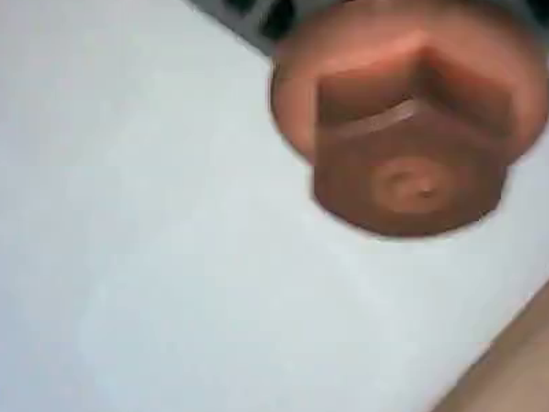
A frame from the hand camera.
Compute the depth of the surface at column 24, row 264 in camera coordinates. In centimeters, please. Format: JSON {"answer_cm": 28.8}
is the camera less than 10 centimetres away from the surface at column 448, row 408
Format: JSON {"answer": false}
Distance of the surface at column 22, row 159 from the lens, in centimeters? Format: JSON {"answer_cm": 28.2}
